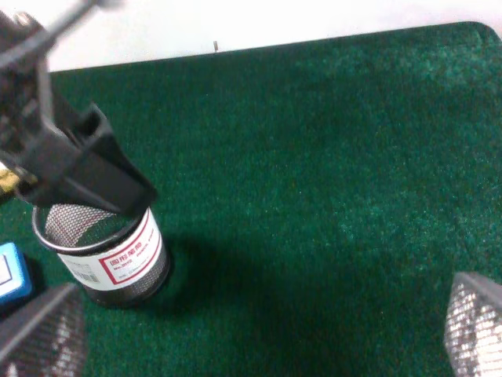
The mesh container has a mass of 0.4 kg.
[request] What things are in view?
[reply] In view are a round mesh container with a paper label, a black jointed device above it, part of a blue object, a bit of something yellow, and two blurry ridged fingers on a cloth-like surface.
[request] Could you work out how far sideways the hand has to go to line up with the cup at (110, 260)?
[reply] 10.0 centimeters left.
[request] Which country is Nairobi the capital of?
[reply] Kenya
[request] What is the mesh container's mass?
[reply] 0.4 kg
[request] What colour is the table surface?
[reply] The table surface is dark green.
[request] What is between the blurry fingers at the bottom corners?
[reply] Nothing, they're wide apart
